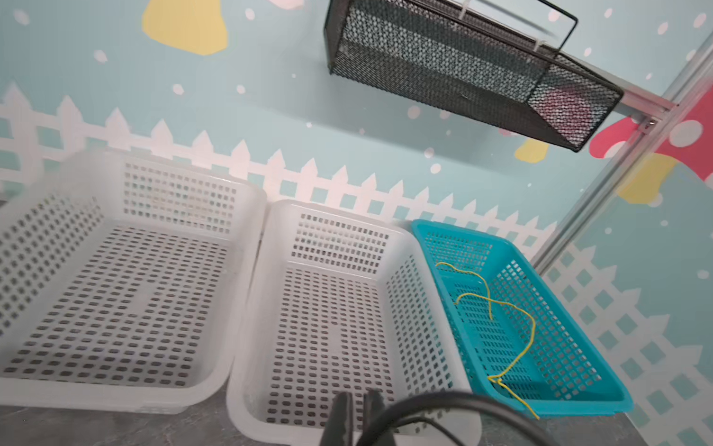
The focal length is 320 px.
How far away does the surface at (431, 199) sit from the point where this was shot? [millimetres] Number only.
679
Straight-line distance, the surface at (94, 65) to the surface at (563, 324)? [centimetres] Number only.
82.7
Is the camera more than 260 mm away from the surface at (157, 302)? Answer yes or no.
Yes.
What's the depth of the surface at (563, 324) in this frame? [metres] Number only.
0.566
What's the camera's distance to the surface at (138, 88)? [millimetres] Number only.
463
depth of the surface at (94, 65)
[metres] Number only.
0.437
